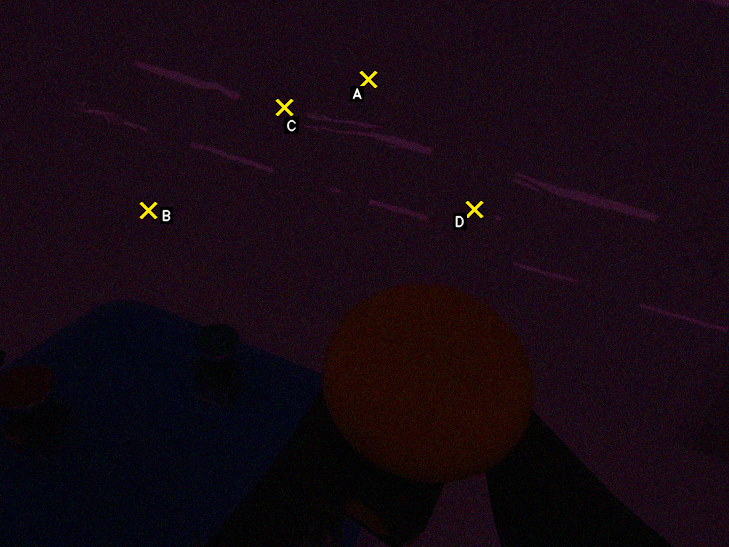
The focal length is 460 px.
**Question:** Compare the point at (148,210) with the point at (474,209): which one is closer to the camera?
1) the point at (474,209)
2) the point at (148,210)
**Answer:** 1)

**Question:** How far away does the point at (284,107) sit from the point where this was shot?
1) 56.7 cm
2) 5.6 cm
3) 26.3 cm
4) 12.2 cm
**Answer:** 1)

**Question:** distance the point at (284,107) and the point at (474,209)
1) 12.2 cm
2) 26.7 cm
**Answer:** 2)

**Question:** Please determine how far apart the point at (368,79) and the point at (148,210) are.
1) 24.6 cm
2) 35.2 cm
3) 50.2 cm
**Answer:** 2)

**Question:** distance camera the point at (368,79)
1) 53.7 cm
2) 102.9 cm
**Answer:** 1)

